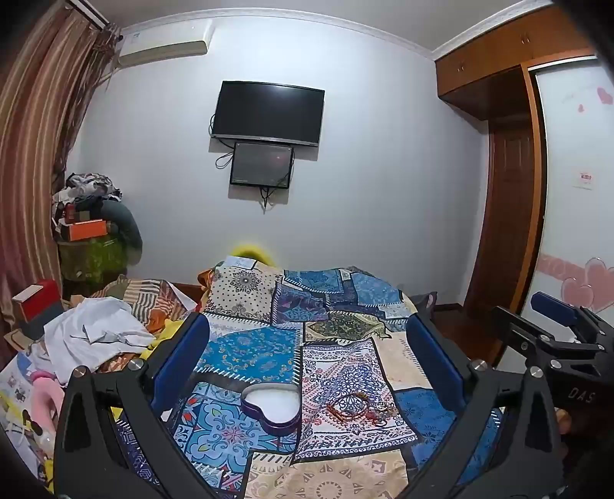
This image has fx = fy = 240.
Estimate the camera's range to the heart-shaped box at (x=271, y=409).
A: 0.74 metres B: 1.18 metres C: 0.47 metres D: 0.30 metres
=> D
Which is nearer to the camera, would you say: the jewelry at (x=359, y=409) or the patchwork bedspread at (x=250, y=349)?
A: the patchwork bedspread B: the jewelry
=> B
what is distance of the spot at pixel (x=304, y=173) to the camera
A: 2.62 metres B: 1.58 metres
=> B
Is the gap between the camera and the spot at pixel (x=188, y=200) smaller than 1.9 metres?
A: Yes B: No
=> A
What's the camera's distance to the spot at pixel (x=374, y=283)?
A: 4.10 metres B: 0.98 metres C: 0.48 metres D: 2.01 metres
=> B
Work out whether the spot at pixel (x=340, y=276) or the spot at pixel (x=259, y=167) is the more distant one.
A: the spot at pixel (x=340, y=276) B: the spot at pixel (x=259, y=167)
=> B
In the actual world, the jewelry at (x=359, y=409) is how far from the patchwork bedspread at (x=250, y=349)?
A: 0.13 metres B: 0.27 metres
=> B
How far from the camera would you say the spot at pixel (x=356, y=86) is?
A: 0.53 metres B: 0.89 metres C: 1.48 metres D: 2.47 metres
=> C
